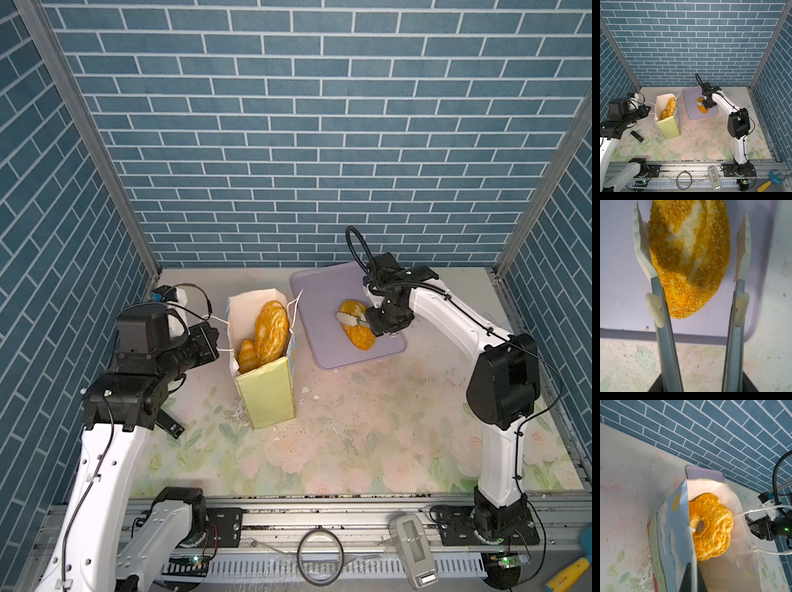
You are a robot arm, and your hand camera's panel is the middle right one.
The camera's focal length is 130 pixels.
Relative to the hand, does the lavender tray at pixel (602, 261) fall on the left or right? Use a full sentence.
To grasp the lavender tray at pixel (602, 261), the jaws have to slide left.

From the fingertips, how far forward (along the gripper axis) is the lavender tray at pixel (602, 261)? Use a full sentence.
Counting only the direction the gripper points, the lavender tray at pixel (602, 261) is ahead of the jaw tips by 12.3 centimeters.

